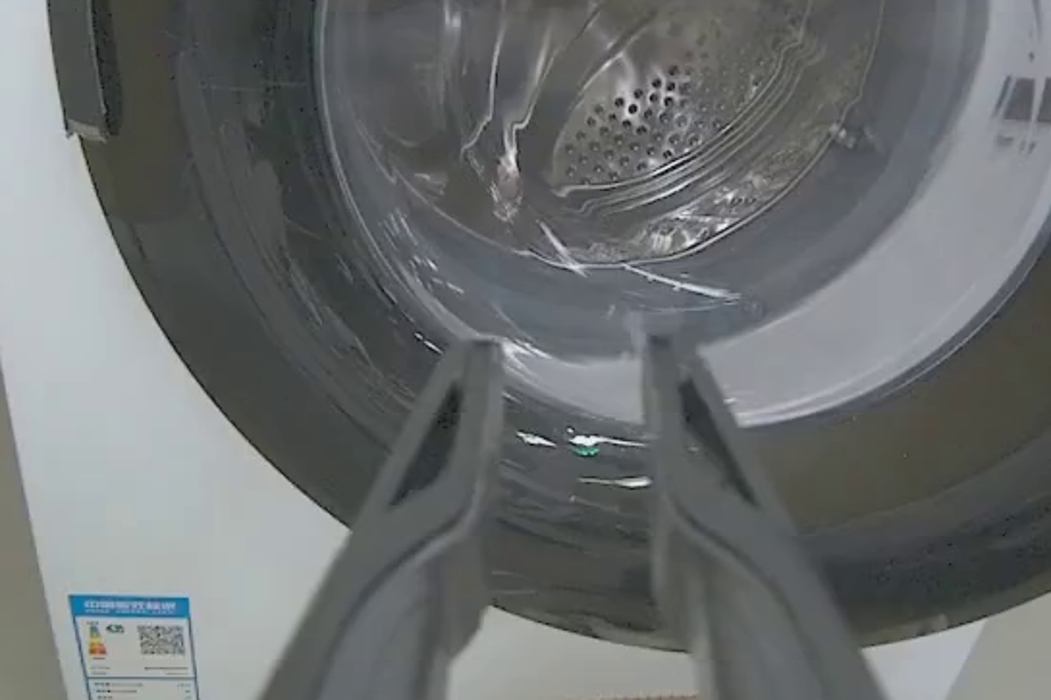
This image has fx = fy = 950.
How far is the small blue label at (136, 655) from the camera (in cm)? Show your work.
Physical size ≈ 6.9 cm
Endpoints: (80, 655), (193, 655)
Size in the image = 193 − 80 = 113 px
Depth = focal length × physical size / size in the image = 950 × 6.9 / 113 = 58.0 cm
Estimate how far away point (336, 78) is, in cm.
44.3
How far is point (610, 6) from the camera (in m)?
0.47
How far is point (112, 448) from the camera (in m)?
0.51
